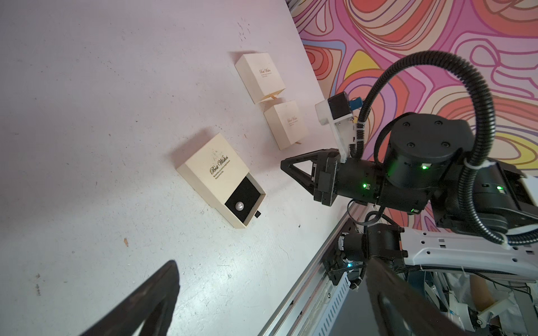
[request] Relative to the hand, does the box seen at (215, 172) fall on the left or right? Answer in a sentence.
[reply] The lateral correction needed for the box seen at (215, 172) is to the left.
[request] I'd like the distance from the camera to the box seen at (215, 172). Use centimeters. Answer in a sentence.
[reply] In this image, the depth of the box seen at (215, 172) is roughly 28.1 cm.
